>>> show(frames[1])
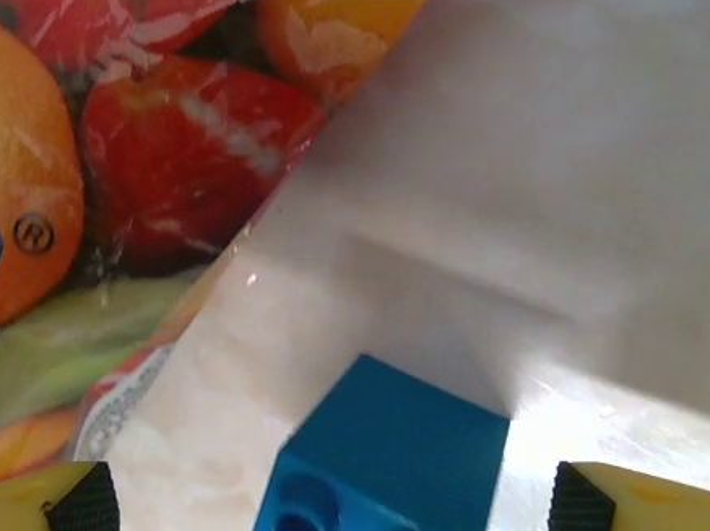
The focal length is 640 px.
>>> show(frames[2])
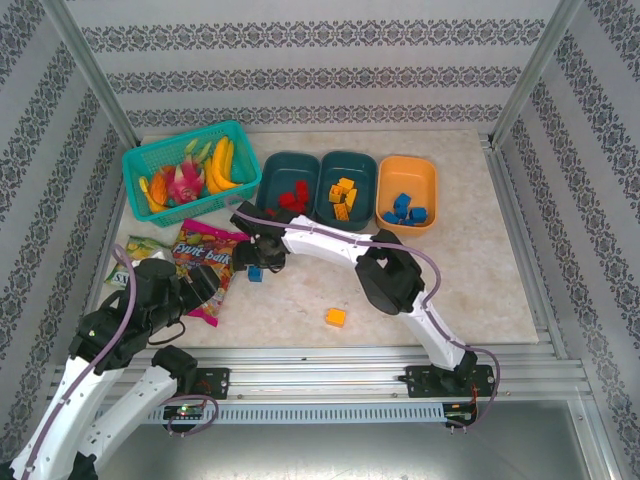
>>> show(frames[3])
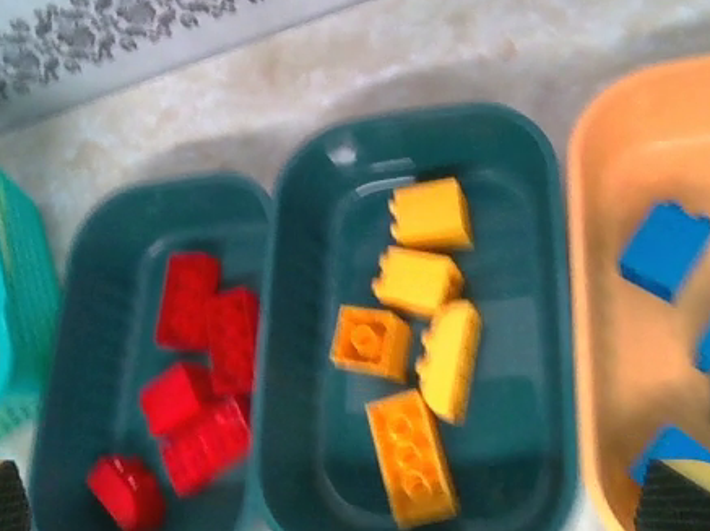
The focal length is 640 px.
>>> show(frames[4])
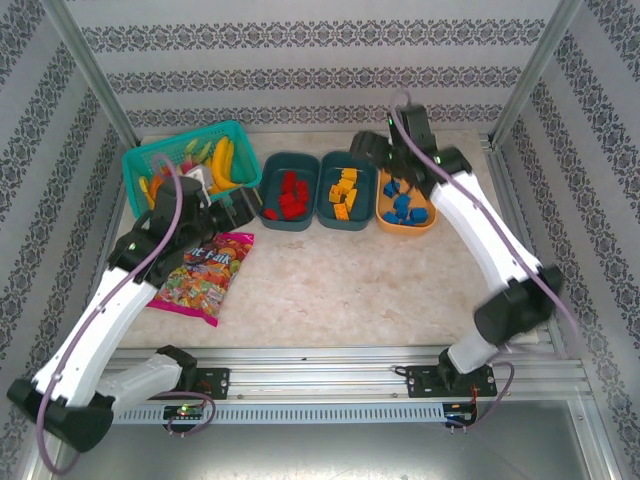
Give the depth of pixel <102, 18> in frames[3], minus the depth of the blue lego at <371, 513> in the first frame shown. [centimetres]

39.6

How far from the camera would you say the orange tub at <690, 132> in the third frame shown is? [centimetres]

36.2

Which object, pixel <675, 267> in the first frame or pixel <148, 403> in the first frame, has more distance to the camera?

pixel <148, 403> in the first frame

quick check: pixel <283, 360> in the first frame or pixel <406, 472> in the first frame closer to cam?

pixel <406, 472> in the first frame

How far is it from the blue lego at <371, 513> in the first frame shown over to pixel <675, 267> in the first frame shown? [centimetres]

6.2

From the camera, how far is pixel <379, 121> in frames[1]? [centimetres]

11.4

